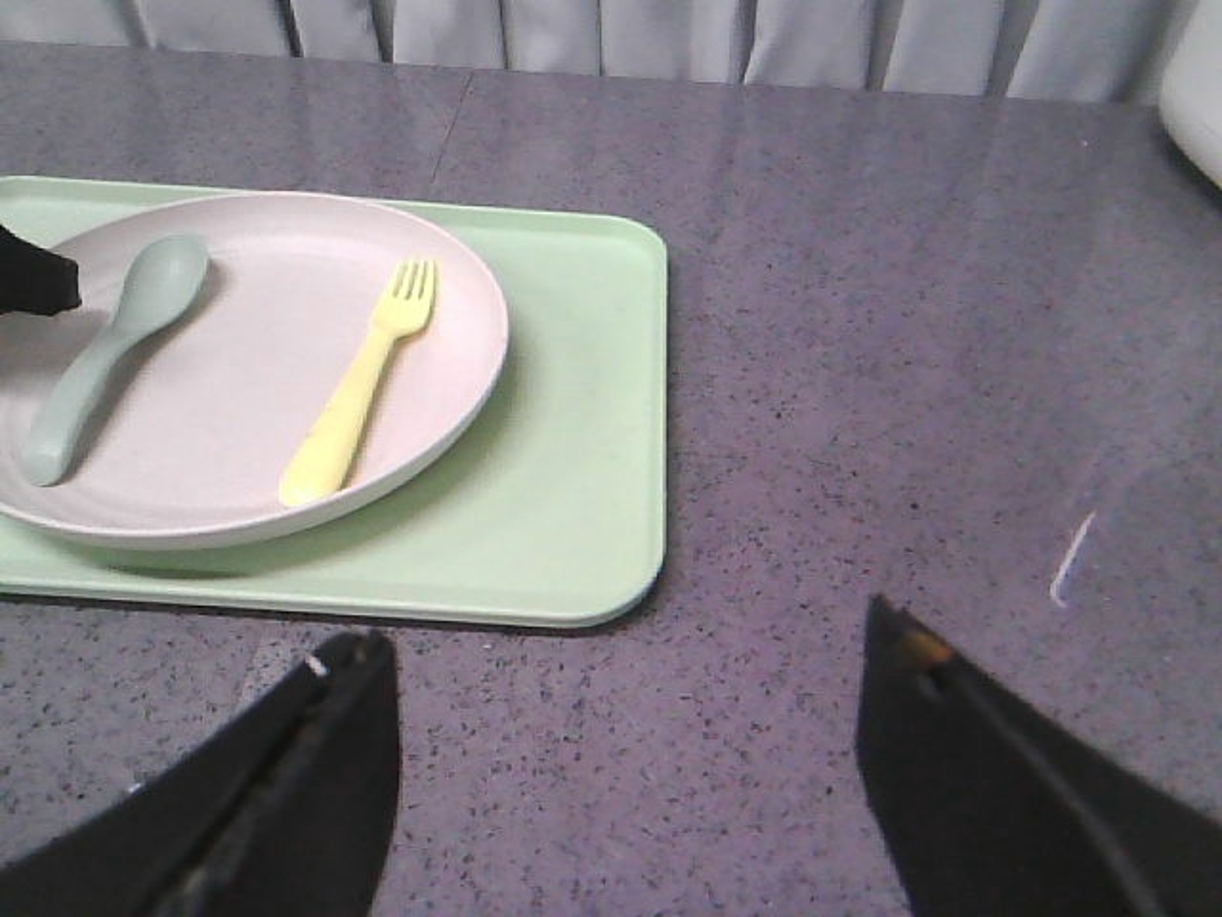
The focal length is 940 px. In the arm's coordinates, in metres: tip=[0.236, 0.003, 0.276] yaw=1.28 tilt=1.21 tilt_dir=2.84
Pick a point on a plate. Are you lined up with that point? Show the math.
Plate: pixel (210, 409)
Where the gripper would land if lowered vertically: below the picture
Gap right in the picture ~ -0.165 m
Gap up in the picture ~ 0.235 m
Picture right, in the arm's axes = (cos(yaw), sin(yaw)) = (cos(1.28), sin(1.28)) = (0.287, 0.958)
Picture up, in the arm's axes = (-sin(yaw), cos(yaw)) = (-0.958, 0.287)
Move = gap right * picture right + gap up * picture up = -0.165 * (0.287, 0.958) + 0.235 * (-0.958, 0.287) = (-0.272, -0.091) m
Target = tip + move = (0.236, 0.003) + (-0.272, -0.091) = (-0.036, -0.088) m
Length of the move = sqrt((-0.272)**2 + (-0.091)**2) = 0.287 m
Lined up (within 0.02 m)? 0.287 >= 0.02, so no
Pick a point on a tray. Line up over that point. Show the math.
Tray: pixel (531, 526)
Where the gripper would land if lowered vertically: below the picture
Gap right in the picture ~ -0.030 m
Gap up in the picture ~ 0.177 m
Picture right, in the arm's axes = (cos(yaw), sin(yaw)) = (cos(1.28), sin(1.28)) = (0.287, 0.958)
Picture up, in the arm's axes = (-sin(yaw), cos(yaw)) = (-0.958, 0.287)
Move = gap right * picture right + gap up * picture up = -0.030 * (0.287, 0.958) + 0.177 * (-0.958, 0.287) = (-0.178, 0.022) m
Target = tip + move = (0.236, 0.003) + (-0.178, 0.022) = (0.058, 0.025) m
Length of the move = sqrt((-0.178)**2 + 0.022**2) = 0.179 m
Lined up already (within 0.02 m)? 0.179 >= 0.02, so no
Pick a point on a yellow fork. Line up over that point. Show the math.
Yellow fork: pixel (316, 472)
Where the gripper would land if lowered vertically: below the picture
Gap right in the picture ~ -0.112 m
Gap up in the picture ~ 0.192 m
Picture right, in the arm's axes = (cos(yaw), sin(yaw)) = (cos(1.28), sin(1.28)) = (0.287, 0.958)
Picture up, in the arm's axes = (-sin(yaw), cos(yaw)) = (-0.958, 0.287)
Move = gap right * picture right + gap up * picture up = -0.112 * (0.287, 0.958) + 0.192 * (-0.958, 0.287) = (-0.216, -0.052) m
Target = tip + move = (0.236, 0.003) + (-0.216, -0.052) = (0.020, -0.049) m
Length of the move = sqrt((-0.216)**2 + (-0.052)**2) = 0.222 m
Lined up already (within 0.02 m)? 0.222 >= 0.02, so no
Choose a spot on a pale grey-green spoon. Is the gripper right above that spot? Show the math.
Pale grey-green spoon: pixel (163, 281)
Where the gripper would land if lowered vertically: below the picture
Gap right in the picture ~ -0.206 m
Gap up in the picture ~ 0.308 m
Picture right, in the arm's axes = (cos(yaw), sin(yaw)) = (cos(1.28), sin(1.28)) = (0.287, 0.958)
Picture up, in the arm's axes = (-sin(yaw), cos(yaw)) = (-0.958, 0.287)
Move = gap right * picture right + gap up * picture up = -0.206 * (0.287, 0.958) + 0.308 * (-0.958, 0.287) = (-0.354, -0.109) m
Target = tip + move = (0.236, 0.003) + (-0.354, -0.109) = (-0.118, -0.106) m
Length of the move = sqrt((-0.354)**2 + (-0.109)**2) = 0.370 m
Lined up (within 0.02 m)? 0.370 >= 0.02, so no
